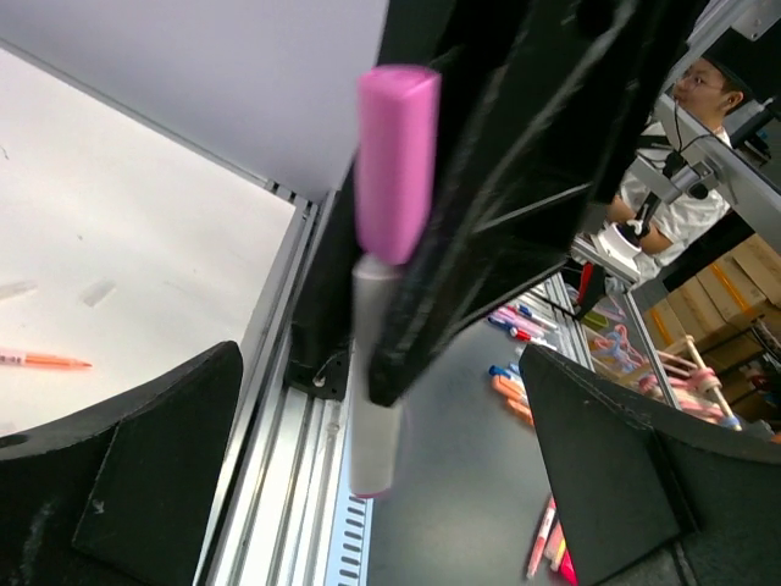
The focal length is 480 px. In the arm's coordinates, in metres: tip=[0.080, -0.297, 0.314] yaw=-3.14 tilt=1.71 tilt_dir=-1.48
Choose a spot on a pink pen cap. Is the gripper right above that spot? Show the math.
Pink pen cap: at (397, 94)
Where the gripper would land: (386, 359)
Gap right in the image ≈ -0.044 m (measured parallel to the ground, though from here the point appears right of the landing spot)
Gap up in the image ≈ -0.030 m (measured parallel to the ground, though from here the point appears above the landing spot)
Image right, in the arm's axes = (cos(yaw), sin(yaw)) = (cos(-3.14), sin(-3.14)) = (-1.000, -0.002)
Image up, in the arm's axes = (-sin(yaw), cos(yaw)) = (0.002, -1.000)
Move = gap right × image right + gap up × image up = -0.044 × (-1.000, -0.002) + (-0.030) × (0.002, -1.000) = (0.044, 0.030) m
New position = tip + move = (0.080, -0.297) + (0.044, 0.030) = (0.124, -0.267) m
Distance to move = √(0.044² + 0.030²) = 0.053 m
Lined up (within 0.02 m)? 0.053 ≥ 0.02, so no
